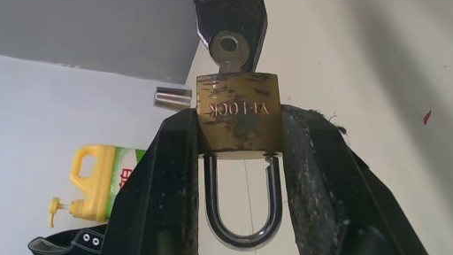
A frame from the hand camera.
**Question:** Does a 5 centimetres opening suffice to grasp the brass padlock across its width?
**Answer:** yes

**Question:** What's the range from the camera to the brass padlock? I need it in cm. Tell me briefly.
**Answer:** Relative to the camera, the brass padlock sits at a depth of 9.7 centimetres.

